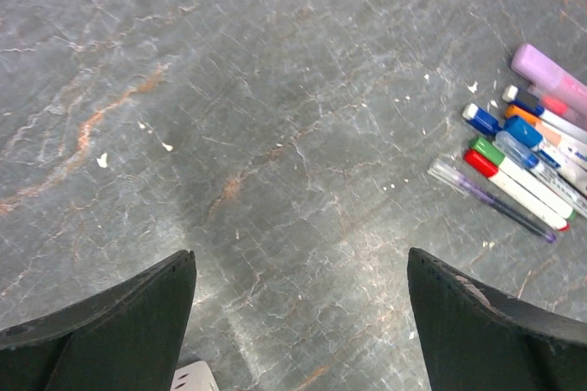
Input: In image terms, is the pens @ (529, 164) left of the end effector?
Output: no
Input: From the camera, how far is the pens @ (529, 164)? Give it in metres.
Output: approximately 0.323m
